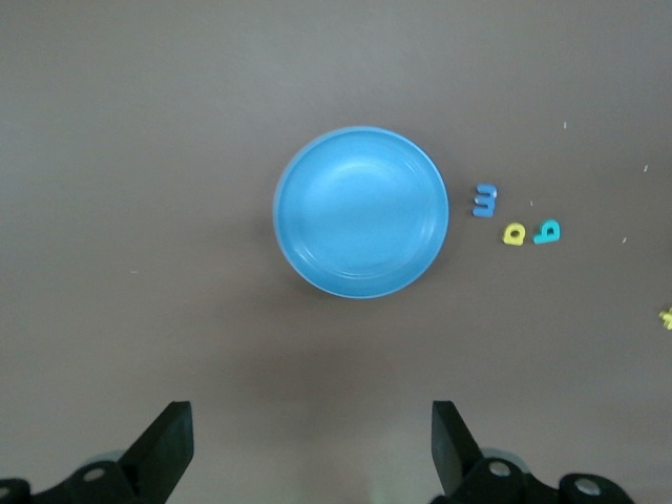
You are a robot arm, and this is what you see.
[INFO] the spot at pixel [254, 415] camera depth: 56.8 centimeters
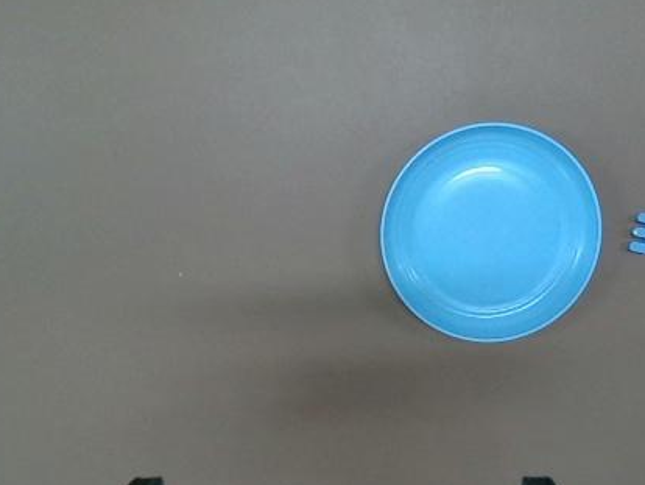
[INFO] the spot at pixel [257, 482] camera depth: 61.1 centimeters
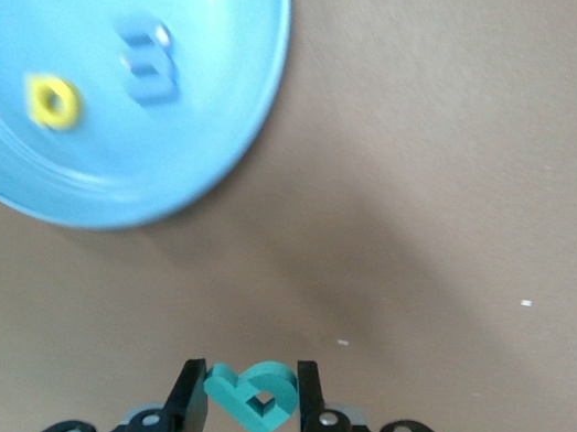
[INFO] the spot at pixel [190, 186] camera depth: 19.8 centimeters
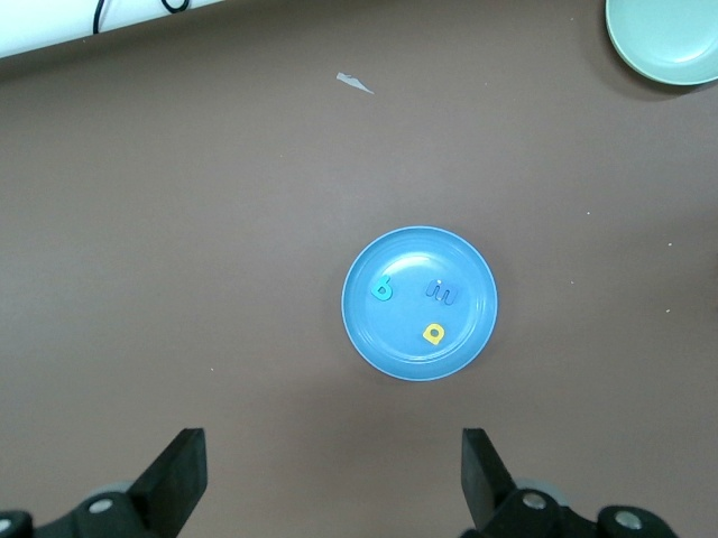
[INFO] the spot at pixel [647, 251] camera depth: 56.2 centimeters
